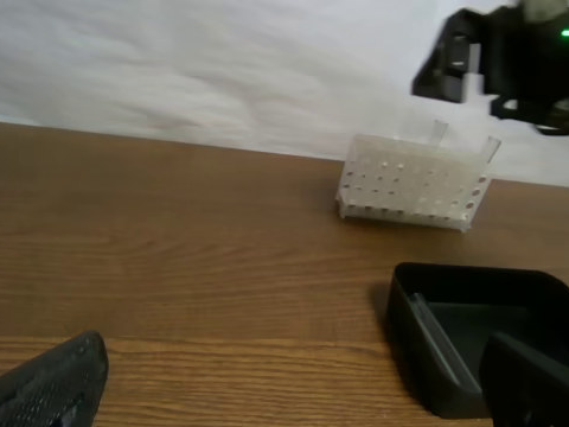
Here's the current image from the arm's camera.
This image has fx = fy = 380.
depth from camera for the spot at (197,38)
Answer: 54.1 cm
Estimate depth: the spot at (315,67).
Answer: 57.3 cm
hey which is further back, the spot at (51,364) or the spot at (366,400)
Answer: the spot at (366,400)
Say the depth of the spot at (510,235).
Answer: 53.0 cm
